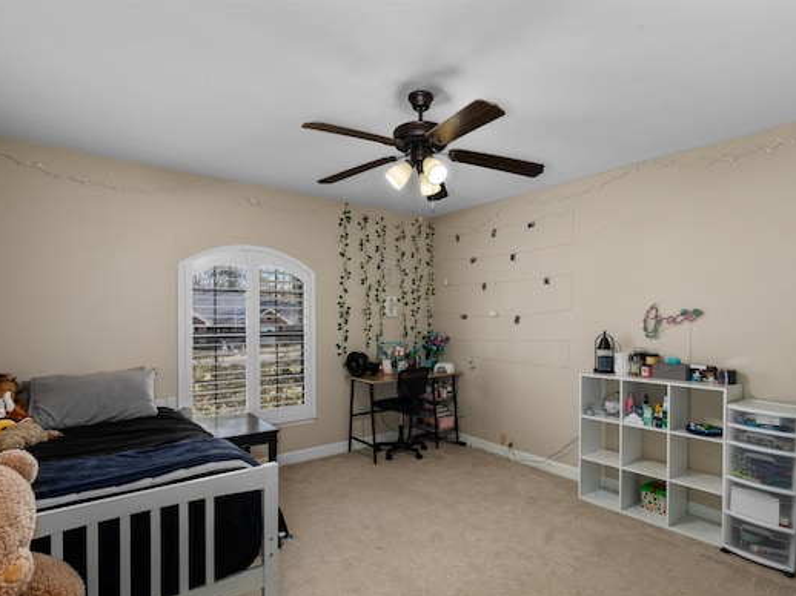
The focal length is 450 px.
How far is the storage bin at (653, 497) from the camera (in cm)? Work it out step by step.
Endpoints: (657, 480), (657, 515)
Physical size ≈ 24.2 cm
Size in the image = 515 − 480 = 35 px
Distance from the camera = focal length × physical size ÷ size in the image = 450 × 24.2 ÷ 35 = 311.1 cm
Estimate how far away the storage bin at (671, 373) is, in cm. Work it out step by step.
Endpoints: (652, 371), (689, 372)
Physical size ≈ 24.8 cm
Size in the image = √((689 − 652)² + (372 − 371)²) = 37 px
Distance from the camera = focal length × physical size ÷ size in the image = 450 × 24.8 ÷ 37 = 301.6 cm
